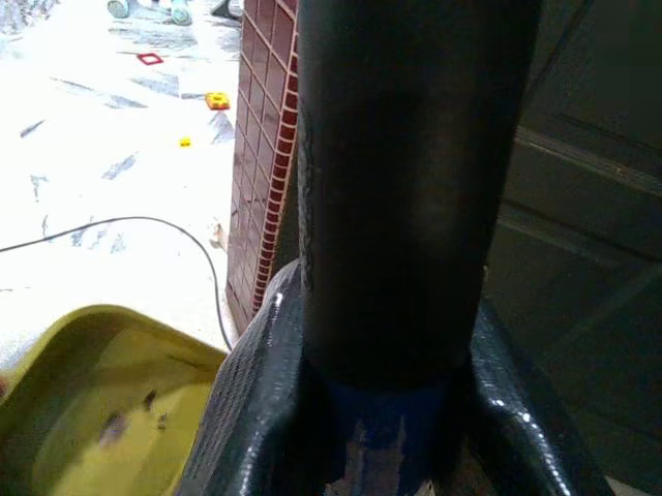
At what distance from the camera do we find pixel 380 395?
0.06 m

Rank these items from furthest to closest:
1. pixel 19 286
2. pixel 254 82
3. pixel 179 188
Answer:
pixel 179 188 > pixel 19 286 > pixel 254 82

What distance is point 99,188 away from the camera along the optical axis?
998mm

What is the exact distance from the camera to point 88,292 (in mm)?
831

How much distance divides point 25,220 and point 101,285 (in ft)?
0.79

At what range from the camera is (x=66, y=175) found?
1.00m

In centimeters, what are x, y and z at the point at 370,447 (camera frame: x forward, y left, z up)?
(6.2, -0.6, -3.0)

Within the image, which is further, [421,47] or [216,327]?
[216,327]

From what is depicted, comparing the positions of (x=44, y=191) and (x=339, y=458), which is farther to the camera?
(x=44, y=191)

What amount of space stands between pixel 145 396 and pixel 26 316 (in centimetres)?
34.6

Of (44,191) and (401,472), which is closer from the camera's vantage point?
(401,472)

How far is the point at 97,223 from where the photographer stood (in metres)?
0.93

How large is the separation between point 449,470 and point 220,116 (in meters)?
1.39

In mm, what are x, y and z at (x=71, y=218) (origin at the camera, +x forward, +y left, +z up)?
(925, 576, 54)

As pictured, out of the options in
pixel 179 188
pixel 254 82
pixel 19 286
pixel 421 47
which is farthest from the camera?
pixel 179 188

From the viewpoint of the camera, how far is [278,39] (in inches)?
15.98

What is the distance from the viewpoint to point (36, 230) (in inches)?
34.89

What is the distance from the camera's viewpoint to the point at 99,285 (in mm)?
845

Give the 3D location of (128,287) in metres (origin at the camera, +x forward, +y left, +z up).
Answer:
(0.858, 0.417, -0.092)

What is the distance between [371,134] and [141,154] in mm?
1194

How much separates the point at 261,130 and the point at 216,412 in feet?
1.56

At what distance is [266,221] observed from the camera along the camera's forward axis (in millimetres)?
549

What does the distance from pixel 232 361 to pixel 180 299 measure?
34.03 inches
